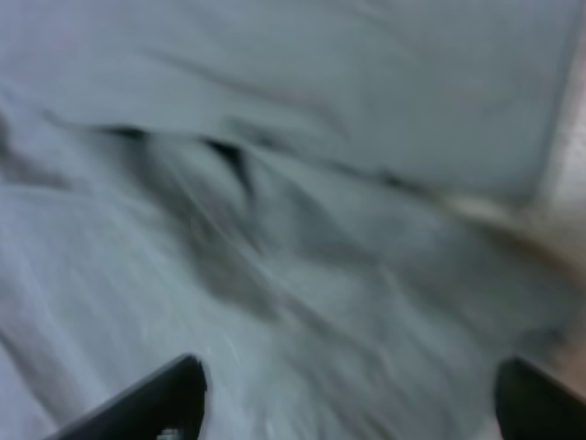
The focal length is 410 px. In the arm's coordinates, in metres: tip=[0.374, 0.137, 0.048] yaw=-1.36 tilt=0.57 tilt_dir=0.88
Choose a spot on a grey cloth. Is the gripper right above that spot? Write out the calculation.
Grey cloth: at (154, 246)
Spot straight below the gripper: (410, 325)
Gap right in the picture ≈ -0.127 m
Gap up in the picture ≈ 0.026 m
Picture right, in the arm's axes = (cos(yaw), sin(yaw)) = (cos(-1.36), sin(-1.36)) = (0.209, -0.978)
Picture up, in the arm's axes = (-sin(yaw), cos(yaw)) = (0.978, 0.209)
Move = gap right · picture right + gap up · picture up = -0.127 · (0.209, -0.978) + 0.026 · (0.978, 0.209) = (-0.001, 0.130) m
Goal = tip + move = (0.374, 0.137) + (-0.001, 0.130) = (0.373, 0.267) m
Distance to move = √((-0.001)² + 0.130²) = 0.130 m
Lined up (within 0.02 m)? 0.130 ≥ 0.02, so no
